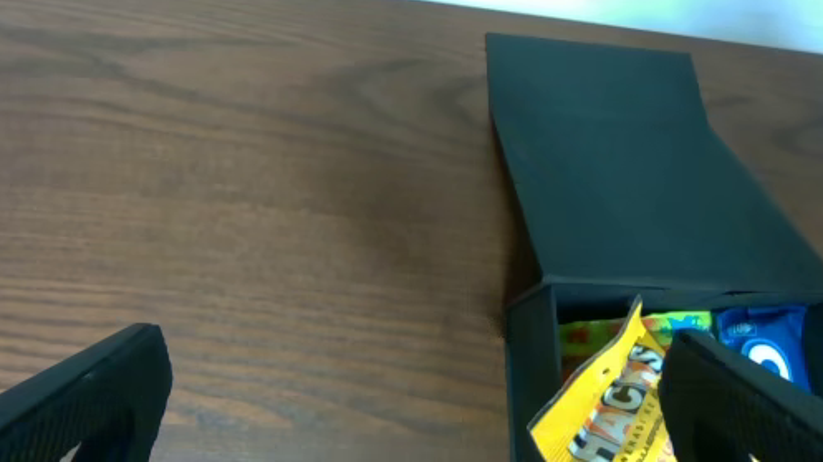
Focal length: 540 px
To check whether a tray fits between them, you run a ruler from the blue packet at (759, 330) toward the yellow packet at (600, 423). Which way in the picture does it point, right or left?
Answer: left
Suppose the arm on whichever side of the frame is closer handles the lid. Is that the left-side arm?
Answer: no
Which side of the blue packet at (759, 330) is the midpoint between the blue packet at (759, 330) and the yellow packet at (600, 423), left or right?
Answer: left
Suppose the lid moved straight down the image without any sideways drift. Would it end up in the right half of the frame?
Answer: yes
